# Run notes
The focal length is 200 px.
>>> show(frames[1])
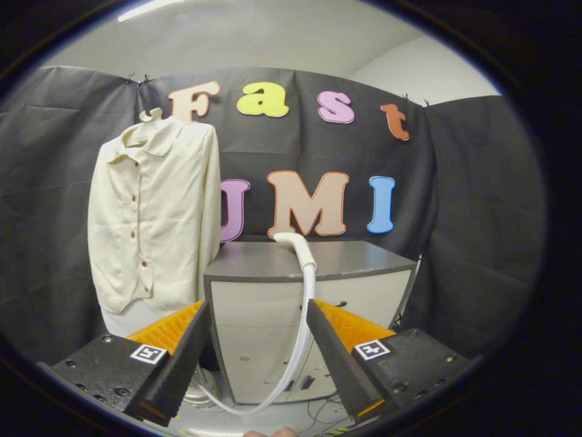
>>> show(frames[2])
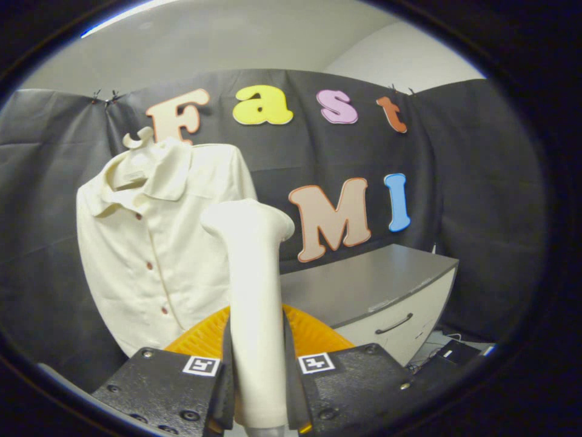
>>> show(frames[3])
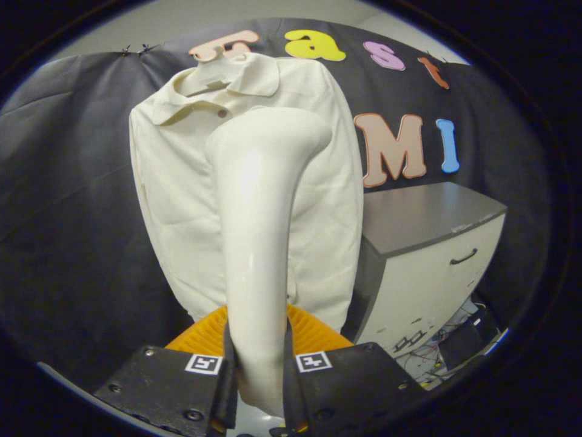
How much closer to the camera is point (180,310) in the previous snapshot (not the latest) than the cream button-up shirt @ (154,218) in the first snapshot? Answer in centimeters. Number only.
11.1
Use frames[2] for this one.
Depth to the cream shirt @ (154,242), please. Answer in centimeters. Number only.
26.2
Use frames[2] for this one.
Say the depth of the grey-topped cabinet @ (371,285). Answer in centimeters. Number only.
43.1
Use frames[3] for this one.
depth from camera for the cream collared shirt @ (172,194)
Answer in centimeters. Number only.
22.2
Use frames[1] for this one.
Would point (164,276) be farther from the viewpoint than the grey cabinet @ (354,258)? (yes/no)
No
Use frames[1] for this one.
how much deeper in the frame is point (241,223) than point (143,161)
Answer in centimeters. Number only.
45.2
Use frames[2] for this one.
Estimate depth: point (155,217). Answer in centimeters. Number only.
26.3
